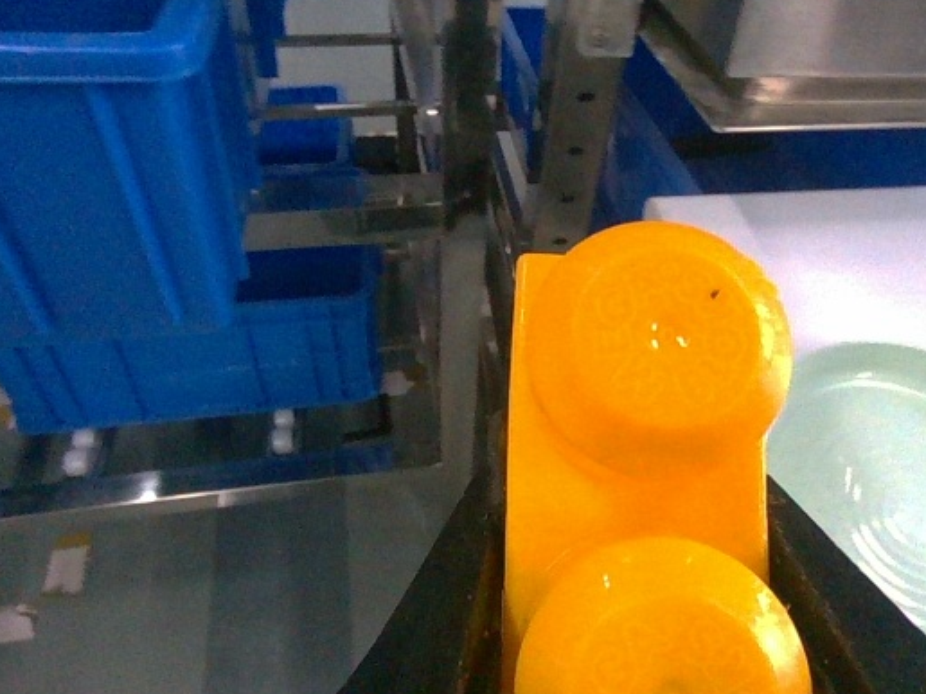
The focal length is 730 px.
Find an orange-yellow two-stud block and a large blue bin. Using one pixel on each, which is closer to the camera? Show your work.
Orange-yellow two-stud block: at (649, 637), depth ≈ 6.5 cm
Large blue bin: at (297, 349), depth ≈ 80.2 cm
Compare the depths: 6.5 < 80.2
Closer: orange-yellow two-stud block
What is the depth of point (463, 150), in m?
0.53
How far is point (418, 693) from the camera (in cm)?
6.3
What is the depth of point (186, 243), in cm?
35.3
